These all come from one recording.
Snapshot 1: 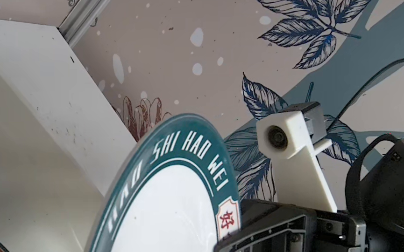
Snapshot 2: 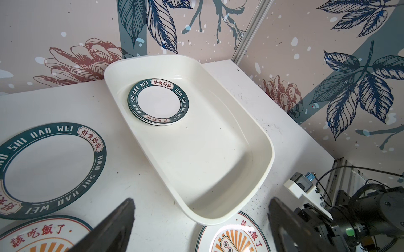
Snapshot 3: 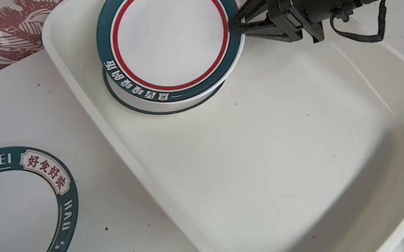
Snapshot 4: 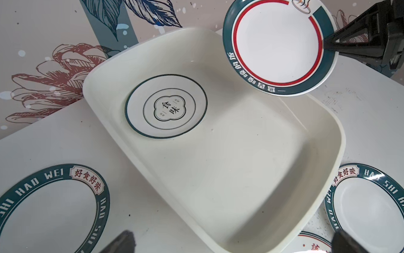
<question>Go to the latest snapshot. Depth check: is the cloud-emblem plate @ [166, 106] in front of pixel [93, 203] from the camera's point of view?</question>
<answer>no</answer>
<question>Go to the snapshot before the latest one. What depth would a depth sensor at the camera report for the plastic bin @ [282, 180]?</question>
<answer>Roughly 395 mm from the viewpoint.</answer>
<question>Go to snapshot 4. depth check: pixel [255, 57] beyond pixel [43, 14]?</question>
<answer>no</answer>
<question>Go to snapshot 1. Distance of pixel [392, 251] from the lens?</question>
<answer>It's about 306 mm away.</answer>
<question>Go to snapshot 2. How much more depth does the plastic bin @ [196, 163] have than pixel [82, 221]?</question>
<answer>I'd say 149 mm.</answer>
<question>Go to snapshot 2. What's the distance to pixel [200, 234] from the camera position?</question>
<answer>Pixel [200, 234] sits about 294 mm away.</answer>
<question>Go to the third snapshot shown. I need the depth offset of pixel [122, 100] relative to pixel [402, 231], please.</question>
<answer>165 mm.</answer>
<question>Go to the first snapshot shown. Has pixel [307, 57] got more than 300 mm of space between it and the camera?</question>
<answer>yes</answer>
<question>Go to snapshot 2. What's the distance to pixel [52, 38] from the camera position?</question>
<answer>Estimated at 337 mm.</answer>
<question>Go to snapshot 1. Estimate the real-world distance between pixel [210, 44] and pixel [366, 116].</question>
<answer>Around 325 mm.</answer>
